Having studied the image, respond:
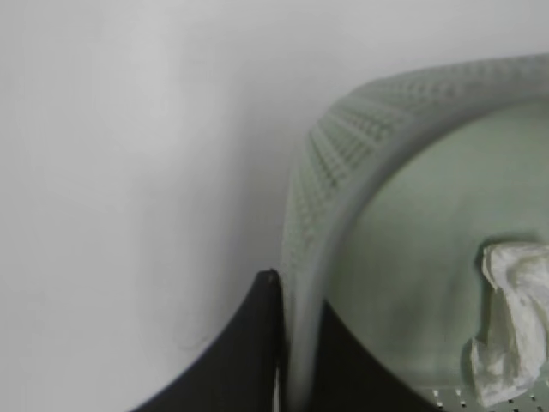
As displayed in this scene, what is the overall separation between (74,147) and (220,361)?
0.611 feet

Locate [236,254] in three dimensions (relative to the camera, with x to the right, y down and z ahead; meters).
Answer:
(-0.024, 0.035, 0.244)

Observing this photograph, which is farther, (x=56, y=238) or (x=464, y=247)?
(x=56, y=238)

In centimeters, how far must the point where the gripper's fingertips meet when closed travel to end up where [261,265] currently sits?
12.7

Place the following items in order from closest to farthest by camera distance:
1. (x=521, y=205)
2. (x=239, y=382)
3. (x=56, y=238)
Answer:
(x=239, y=382), (x=521, y=205), (x=56, y=238)

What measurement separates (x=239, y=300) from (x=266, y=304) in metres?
0.161

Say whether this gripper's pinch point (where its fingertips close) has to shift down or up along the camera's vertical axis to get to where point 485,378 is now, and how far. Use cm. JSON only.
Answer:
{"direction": "down", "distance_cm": 6.1}

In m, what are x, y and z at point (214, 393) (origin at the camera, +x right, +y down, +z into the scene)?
(-0.010, 0.030, 0.065)

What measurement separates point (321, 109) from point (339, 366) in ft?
0.555

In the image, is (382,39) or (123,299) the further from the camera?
(123,299)

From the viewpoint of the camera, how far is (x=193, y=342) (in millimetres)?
257

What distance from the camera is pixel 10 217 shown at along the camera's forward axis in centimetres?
23.2

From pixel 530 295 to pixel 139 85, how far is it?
8.78 inches

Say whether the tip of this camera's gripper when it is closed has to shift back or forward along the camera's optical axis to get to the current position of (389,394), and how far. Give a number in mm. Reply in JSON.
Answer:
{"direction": "back", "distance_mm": 55}

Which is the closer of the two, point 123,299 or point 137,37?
point 137,37

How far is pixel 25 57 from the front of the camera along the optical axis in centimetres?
21.2

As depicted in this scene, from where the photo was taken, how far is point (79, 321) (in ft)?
0.818

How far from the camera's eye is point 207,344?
25.8 centimetres

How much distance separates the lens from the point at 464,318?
217 mm

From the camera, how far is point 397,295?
8.21 inches

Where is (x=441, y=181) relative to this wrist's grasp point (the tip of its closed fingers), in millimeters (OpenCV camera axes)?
(72, -38, 72)

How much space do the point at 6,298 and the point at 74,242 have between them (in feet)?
0.175

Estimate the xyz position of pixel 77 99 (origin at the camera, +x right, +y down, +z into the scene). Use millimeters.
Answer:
(-102, -48, 218)

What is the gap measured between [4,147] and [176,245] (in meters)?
0.102

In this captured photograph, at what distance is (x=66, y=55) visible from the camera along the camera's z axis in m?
0.212

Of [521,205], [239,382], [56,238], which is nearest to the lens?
[239,382]

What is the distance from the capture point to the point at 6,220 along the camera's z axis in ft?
0.761
